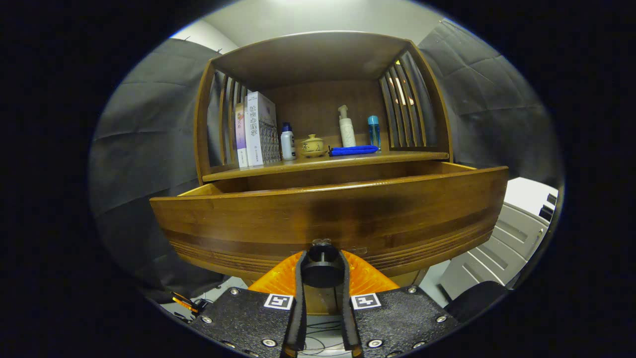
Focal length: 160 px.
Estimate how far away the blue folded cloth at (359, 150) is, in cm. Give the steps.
Actual size: about 13.9 cm
Edge pixels: (330, 152), (378, 149)
Size in the image = sqrt((378 - 330)^2 + (152 - 149)^2) = 48 px
Depth = focal length * actual size / size in the image = 160 * 13.9 / 48 = 46.3 cm
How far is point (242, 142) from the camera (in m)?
0.439
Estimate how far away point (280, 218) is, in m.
0.145
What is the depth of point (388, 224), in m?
0.144
